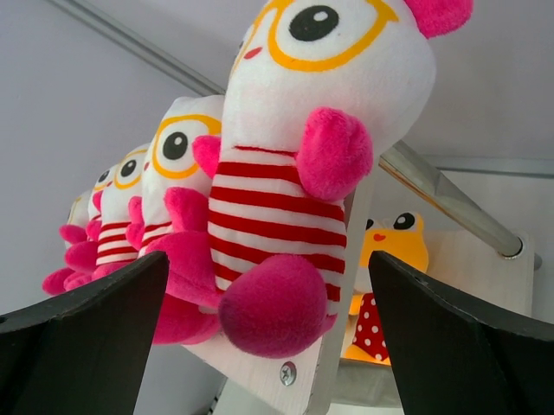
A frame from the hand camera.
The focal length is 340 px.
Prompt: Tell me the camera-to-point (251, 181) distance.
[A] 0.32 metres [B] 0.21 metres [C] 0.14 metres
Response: C

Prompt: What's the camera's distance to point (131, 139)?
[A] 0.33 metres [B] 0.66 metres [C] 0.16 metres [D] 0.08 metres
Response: B

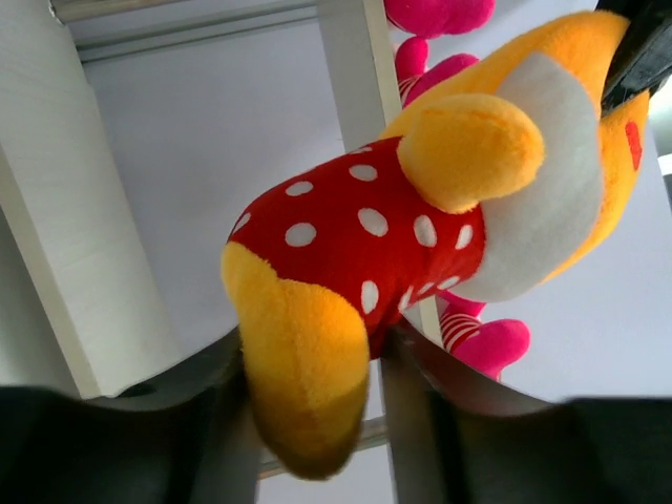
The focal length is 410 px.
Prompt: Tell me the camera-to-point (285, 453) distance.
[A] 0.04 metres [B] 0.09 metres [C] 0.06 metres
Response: B

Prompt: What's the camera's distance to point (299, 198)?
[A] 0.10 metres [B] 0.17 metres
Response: A

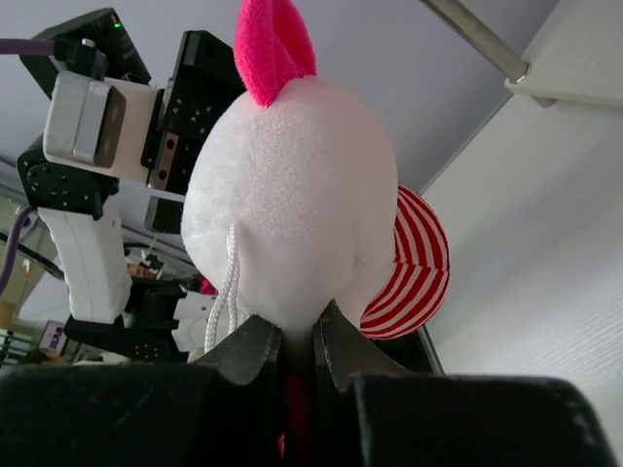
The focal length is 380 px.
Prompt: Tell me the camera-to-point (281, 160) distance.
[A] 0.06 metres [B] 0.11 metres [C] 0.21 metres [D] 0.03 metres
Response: B

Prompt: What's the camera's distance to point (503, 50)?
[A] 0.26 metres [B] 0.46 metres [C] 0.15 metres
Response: B

